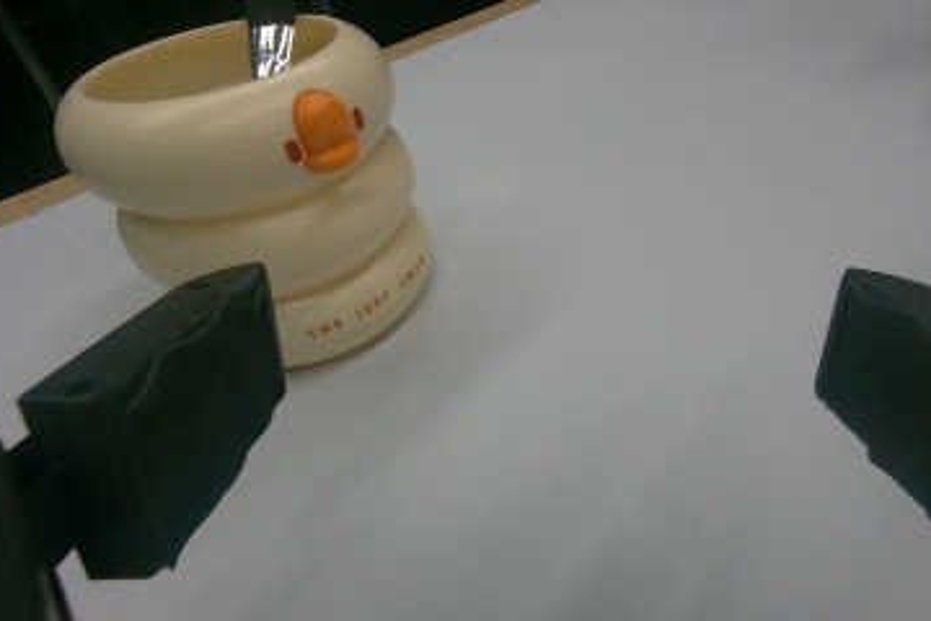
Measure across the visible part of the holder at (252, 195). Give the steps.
True span ≈ 9.3 cm
Edge pixels: (119, 228), (408, 160)
Apparent span = √((408 − 119)² + (228 − 160)²) = 297 px
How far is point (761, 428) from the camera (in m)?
0.168
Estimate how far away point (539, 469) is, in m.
0.165
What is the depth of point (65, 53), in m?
1.342
